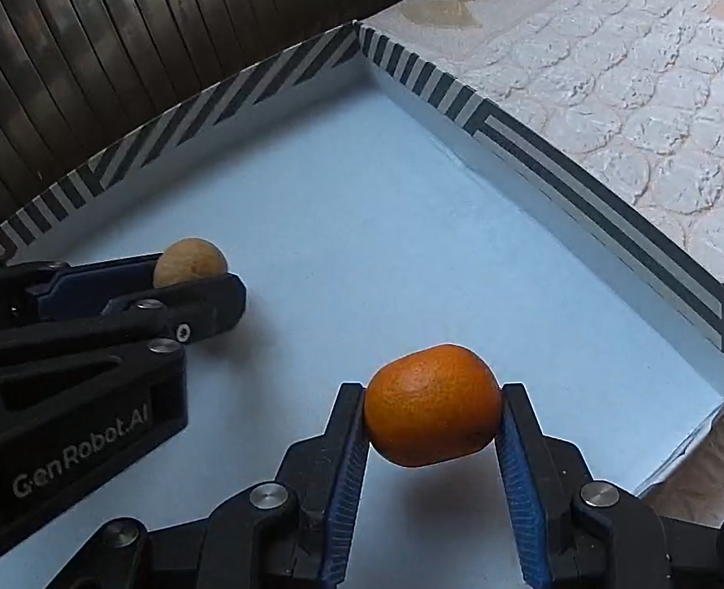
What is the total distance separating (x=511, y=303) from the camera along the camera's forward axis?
0.159 metres

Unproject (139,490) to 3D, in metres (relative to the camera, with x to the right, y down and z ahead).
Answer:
(-0.076, 0.065, 0.148)

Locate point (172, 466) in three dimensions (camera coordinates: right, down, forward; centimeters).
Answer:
(-6.4, 5.7, 15.1)

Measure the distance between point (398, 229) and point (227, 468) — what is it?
0.104 m

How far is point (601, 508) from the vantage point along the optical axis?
0.229ft

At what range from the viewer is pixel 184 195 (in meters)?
0.220

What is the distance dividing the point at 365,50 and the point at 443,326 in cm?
14.8

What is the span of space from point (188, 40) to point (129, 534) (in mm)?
372

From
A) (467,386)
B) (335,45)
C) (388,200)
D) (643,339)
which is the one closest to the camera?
(467,386)

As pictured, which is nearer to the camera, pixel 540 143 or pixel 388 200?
pixel 540 143

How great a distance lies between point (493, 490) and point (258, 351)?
3.51 inches

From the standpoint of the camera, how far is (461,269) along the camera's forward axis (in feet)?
0.560

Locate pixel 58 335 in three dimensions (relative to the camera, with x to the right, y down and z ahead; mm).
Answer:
(-63, 9, 90)

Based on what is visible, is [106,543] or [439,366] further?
[439,366]

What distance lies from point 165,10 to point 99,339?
1.054 ft

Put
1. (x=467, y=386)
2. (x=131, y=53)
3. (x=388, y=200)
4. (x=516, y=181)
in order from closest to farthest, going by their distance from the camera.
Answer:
(x=467, y=386), (x=516, y=181), (x=388, y=200), (x=131, y=53)

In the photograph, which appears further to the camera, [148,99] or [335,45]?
[148,99]

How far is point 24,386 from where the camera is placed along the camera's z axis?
71mm

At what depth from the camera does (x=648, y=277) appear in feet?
0.435

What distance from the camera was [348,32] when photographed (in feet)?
0.715

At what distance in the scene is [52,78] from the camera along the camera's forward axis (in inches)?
11.05

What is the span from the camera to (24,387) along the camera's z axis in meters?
0.071

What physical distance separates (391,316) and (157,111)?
11.79 inches
